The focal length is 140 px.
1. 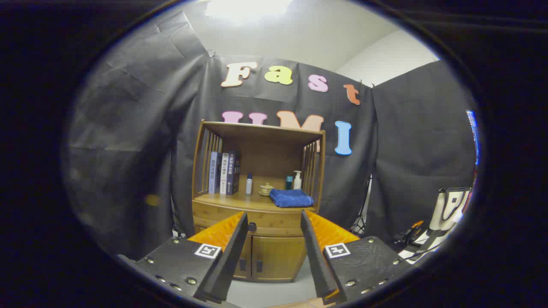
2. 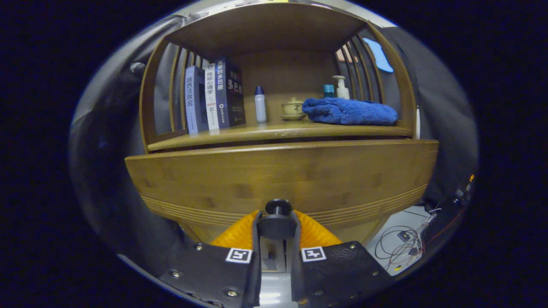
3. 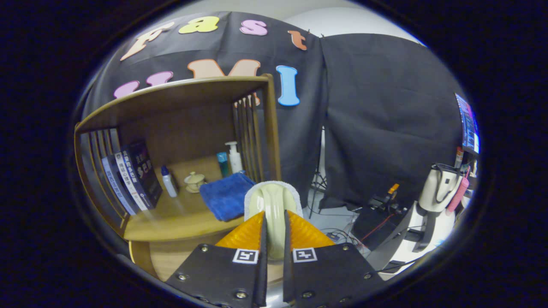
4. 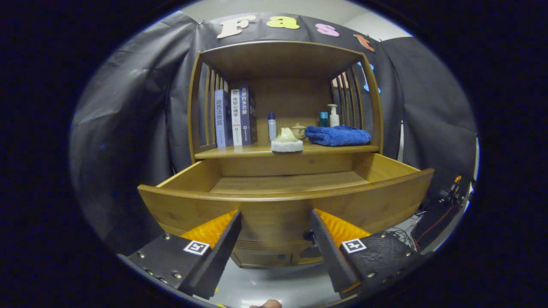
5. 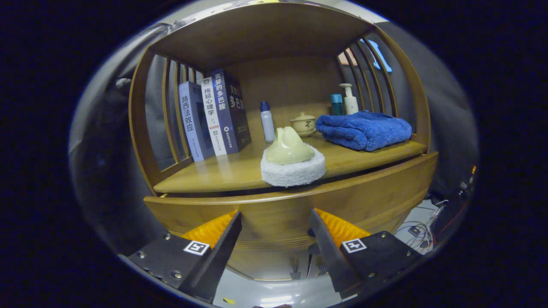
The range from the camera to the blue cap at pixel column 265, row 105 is 39.0cm.
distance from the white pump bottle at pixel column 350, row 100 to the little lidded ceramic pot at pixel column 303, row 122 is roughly 19.7cm
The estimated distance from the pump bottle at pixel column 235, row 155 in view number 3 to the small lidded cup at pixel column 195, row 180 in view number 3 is 19.1cm.
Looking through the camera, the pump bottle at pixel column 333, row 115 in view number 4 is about 58.4cm away.
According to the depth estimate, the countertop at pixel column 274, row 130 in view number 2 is 18.2cm from the camera.
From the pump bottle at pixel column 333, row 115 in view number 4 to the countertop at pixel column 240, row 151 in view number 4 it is 47.0cm.
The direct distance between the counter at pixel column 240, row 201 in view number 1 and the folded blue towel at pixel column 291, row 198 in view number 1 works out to 24.6cm.
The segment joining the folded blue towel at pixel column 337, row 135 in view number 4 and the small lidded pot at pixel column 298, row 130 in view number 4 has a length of 23.1cm.
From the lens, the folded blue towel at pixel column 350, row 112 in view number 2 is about 19.7cm away.
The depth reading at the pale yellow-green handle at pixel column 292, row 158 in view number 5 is 14.2cm.
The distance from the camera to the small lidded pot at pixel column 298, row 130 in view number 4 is 56.9cm.
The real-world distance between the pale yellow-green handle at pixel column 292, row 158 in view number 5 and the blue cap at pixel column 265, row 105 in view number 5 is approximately 31.3cm.
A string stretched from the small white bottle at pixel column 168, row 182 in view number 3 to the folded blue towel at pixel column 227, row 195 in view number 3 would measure 27.3cm.
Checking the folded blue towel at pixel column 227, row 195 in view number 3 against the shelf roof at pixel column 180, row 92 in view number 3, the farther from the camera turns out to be the folded blue towel.
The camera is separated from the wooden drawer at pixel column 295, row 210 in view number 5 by 13.8cm.
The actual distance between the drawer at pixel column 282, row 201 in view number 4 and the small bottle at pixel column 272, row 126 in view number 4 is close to 48.8cm.
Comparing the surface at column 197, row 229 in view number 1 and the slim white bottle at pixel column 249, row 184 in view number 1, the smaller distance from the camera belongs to the surface at column 197, row 229 in view number 1.
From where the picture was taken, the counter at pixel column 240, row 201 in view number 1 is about 62.8cm away.
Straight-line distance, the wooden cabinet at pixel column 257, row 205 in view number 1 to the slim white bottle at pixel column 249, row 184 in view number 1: 23.7cm.
